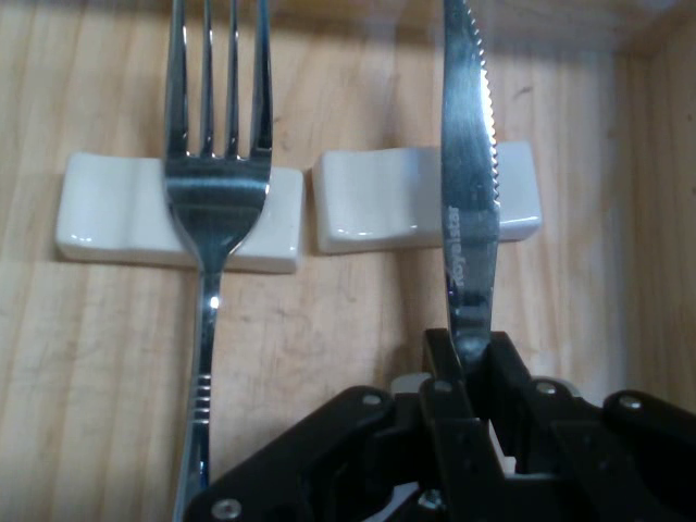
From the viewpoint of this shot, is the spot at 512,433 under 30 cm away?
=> yes
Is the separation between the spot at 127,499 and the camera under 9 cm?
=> no
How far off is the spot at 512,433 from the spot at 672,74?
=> approximately 15.9 cm
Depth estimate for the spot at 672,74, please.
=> approximately 23.6 cm
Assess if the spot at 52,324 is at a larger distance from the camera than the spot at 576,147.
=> no
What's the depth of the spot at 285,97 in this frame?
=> approximately 23.7 cm
